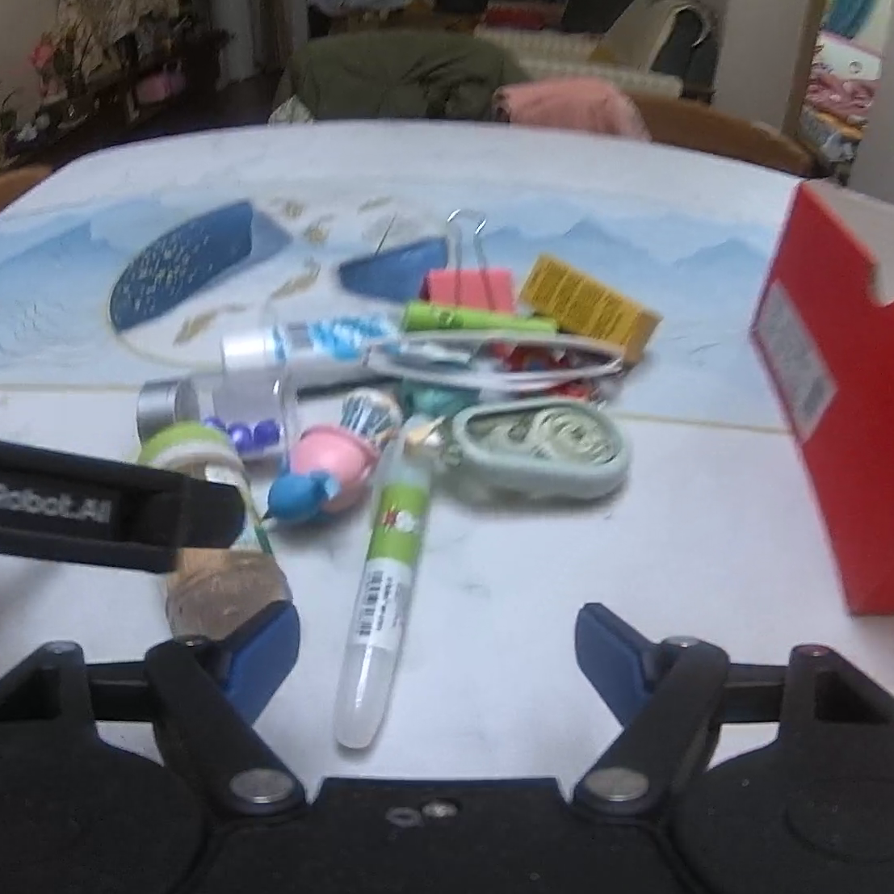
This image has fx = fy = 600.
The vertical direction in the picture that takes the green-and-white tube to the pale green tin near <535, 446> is up.
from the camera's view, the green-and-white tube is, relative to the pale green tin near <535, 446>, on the left.
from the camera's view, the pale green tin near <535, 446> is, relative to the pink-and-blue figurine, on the right.
